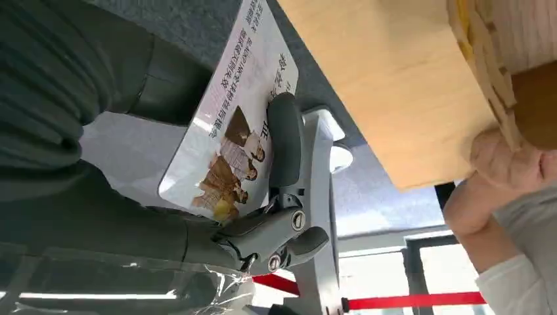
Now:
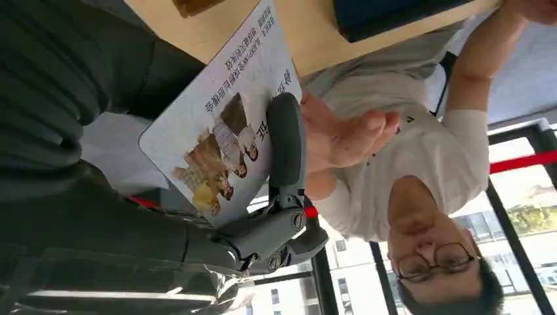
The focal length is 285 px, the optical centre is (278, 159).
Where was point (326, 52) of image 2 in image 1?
out of view
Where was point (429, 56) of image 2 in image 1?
out of view
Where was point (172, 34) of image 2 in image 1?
[376, 124]
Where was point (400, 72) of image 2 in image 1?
out of view
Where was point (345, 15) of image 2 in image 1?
out of view
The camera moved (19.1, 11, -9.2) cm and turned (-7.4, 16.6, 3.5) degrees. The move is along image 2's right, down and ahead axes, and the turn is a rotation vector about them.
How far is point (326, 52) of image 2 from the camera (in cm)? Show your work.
Same point in image 1: out of view, so can't triangulate
Depth: about 57.5 cm
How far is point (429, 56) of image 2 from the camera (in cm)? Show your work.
Same point in image 1: out of view, so can't triangulate
Depth: about 81.6 cm
